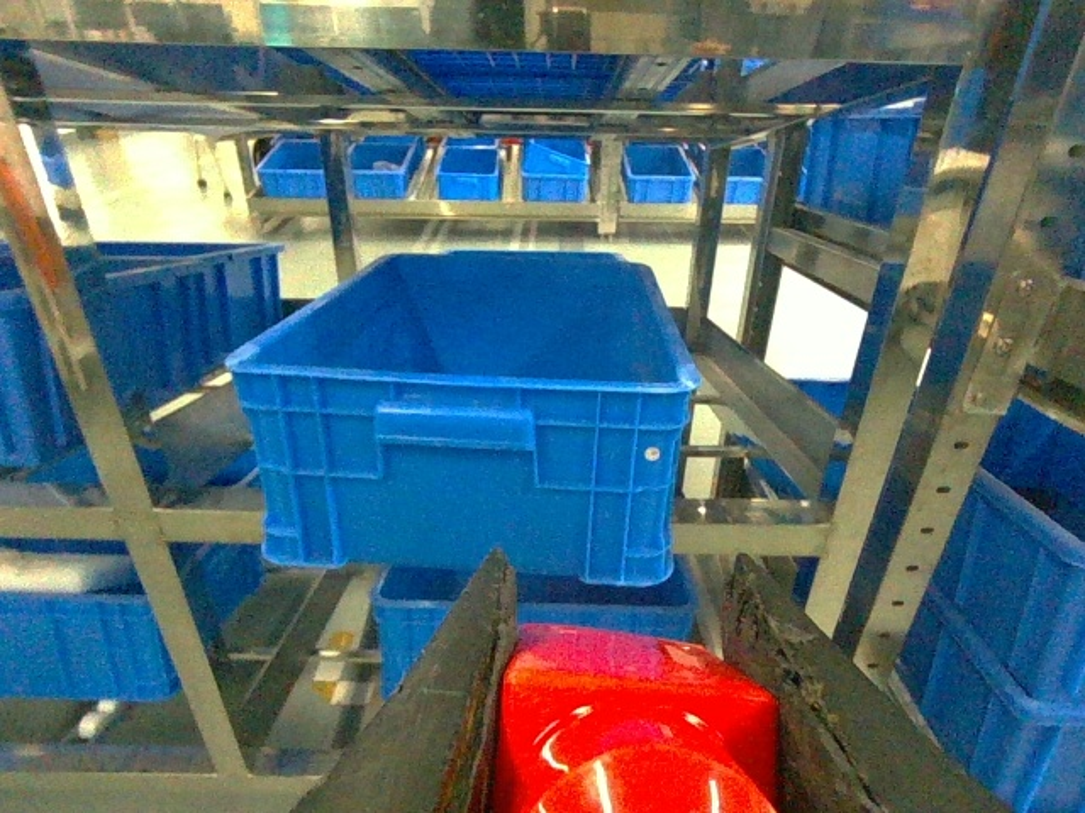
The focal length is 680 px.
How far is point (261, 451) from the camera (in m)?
0.490
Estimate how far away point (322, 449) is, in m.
0.475
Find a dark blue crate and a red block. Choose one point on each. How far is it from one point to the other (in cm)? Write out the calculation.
Dark blue crate: pixel (467, 415), depth ≈ 44.7 cm
Red block: pixel (631, 722), depth ≈ 7.3 cm
Offset across the image ≈ 7.4 cm
Depth offset = 44.7 − 7.3 = 37.4 cm
Distance = √(offset across the image² + depth offset²) = √(7.4² + 37.4²) = 38.1 cm
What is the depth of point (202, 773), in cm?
84.9
